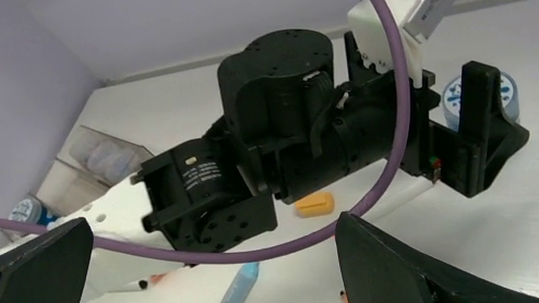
To line the gripper up with the light blue marker at (246, 277), it needs to move 2.7 centimeters to the right.
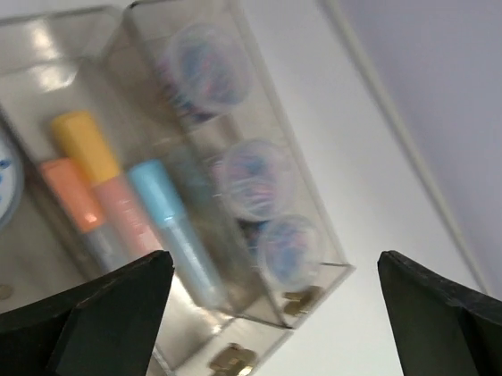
To line the gripper up with the orange cap at (64, 178), it needs to move 12.7 centimeters to the left.
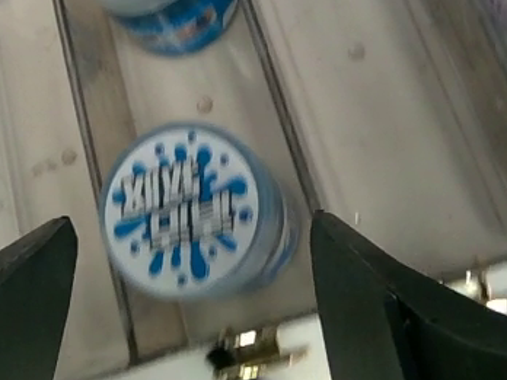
To line the gripper up with the gold latch at (257, 353), it needs to move 2.2 centimeters to the right.
